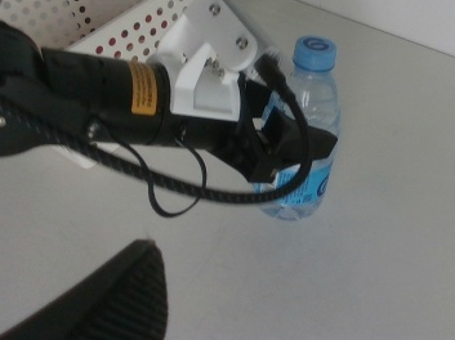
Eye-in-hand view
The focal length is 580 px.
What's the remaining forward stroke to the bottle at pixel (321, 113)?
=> Roughly 32.0 cm
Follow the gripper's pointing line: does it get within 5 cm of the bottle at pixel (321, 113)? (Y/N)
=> N
